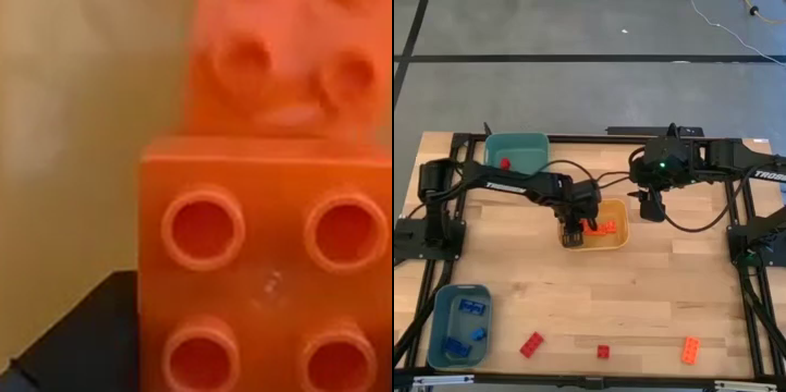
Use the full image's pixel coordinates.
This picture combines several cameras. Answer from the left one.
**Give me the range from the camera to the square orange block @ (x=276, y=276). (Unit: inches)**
Depth: 3.5 inches.

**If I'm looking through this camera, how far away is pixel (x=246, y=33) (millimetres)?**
Looks like 100 millimetres.

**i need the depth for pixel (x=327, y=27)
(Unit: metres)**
The camera is 0.102 metres from pixel (x=327, y=27).

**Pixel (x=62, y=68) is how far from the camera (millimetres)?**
Maybe 132 millimetres.

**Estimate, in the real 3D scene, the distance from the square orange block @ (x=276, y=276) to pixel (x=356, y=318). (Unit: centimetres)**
They're about 1.0 centimetres apart.

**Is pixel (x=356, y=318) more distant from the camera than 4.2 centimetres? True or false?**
true

